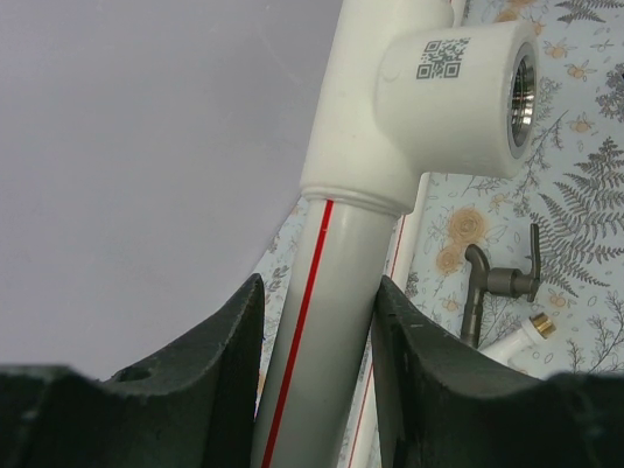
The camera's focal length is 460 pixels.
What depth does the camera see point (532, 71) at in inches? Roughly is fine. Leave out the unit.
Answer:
5
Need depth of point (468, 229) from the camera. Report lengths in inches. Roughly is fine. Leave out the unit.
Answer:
20
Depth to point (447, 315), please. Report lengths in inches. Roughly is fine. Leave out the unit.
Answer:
19
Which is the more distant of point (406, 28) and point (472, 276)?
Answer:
point (472, 276)
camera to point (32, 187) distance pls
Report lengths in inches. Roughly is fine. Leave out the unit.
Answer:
18
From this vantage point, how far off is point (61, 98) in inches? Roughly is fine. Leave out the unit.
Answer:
17
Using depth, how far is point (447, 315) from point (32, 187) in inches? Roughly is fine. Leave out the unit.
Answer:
18
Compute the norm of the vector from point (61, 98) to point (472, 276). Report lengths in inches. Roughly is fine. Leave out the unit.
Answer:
17
